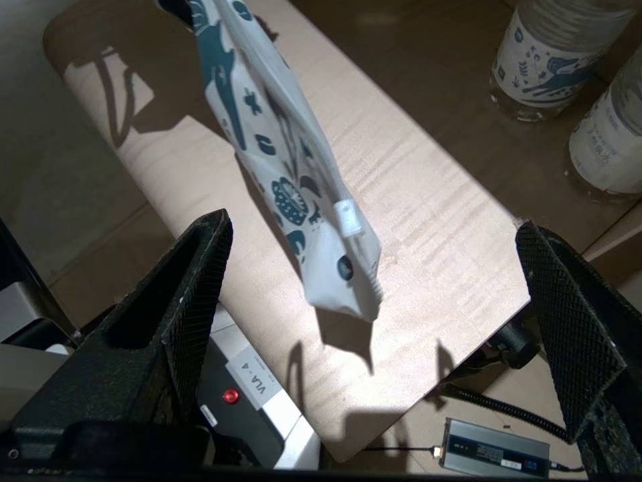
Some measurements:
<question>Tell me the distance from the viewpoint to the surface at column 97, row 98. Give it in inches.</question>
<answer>About 15.5 inches</answer>
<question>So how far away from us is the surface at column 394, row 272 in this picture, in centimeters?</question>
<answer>About 30.9 centimeters</answer>
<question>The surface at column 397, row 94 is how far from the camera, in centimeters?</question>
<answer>About 36.3 centimeters</answer>
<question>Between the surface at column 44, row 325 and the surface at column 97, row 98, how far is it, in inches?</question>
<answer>About 9.8 inches</answer>
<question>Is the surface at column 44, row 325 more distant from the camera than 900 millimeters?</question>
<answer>Nope</answer>
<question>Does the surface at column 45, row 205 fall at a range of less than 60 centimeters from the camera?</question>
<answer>Nope</answer>
